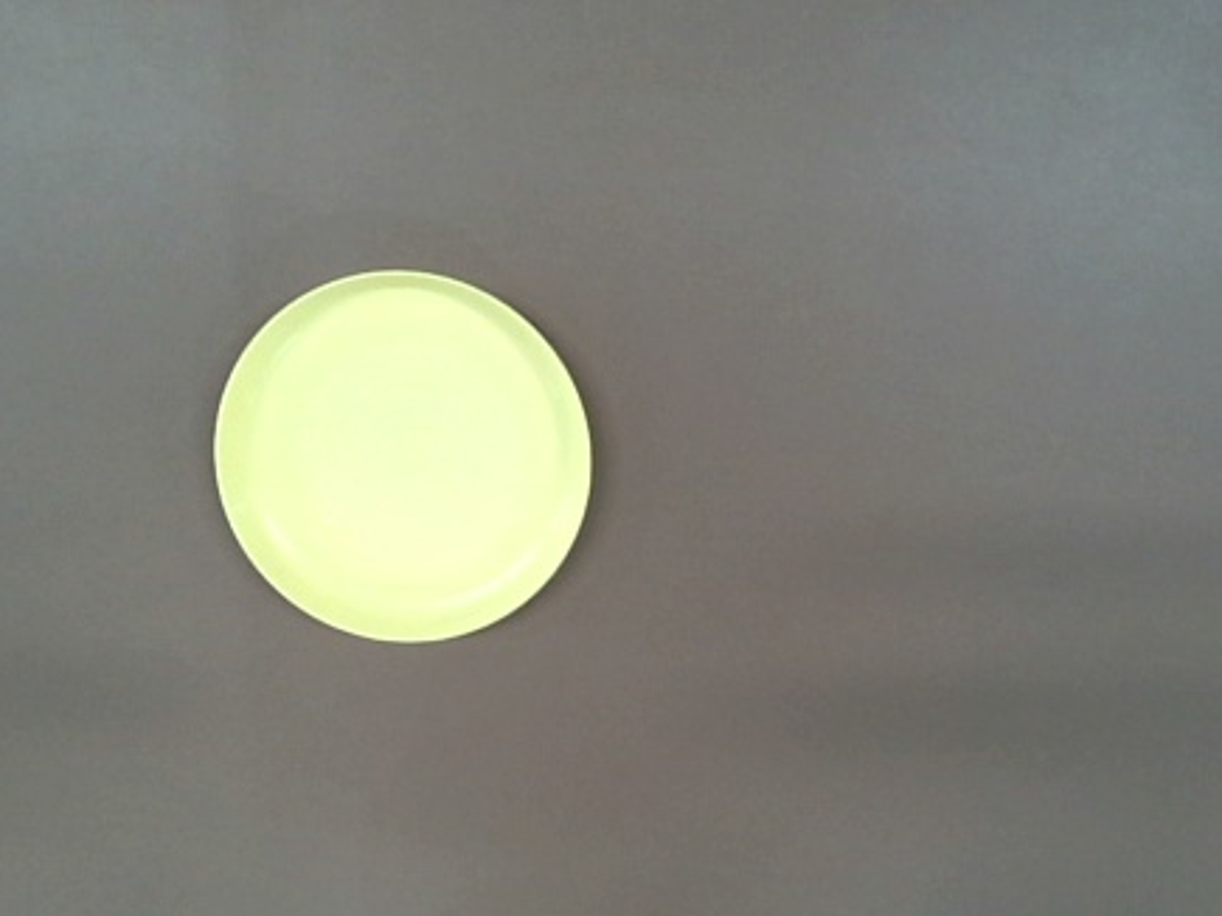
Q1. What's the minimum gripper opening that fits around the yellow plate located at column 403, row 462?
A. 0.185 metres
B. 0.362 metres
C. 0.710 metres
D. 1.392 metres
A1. A

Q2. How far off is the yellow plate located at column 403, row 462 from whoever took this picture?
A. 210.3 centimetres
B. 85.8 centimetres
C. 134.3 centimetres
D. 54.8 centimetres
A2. D

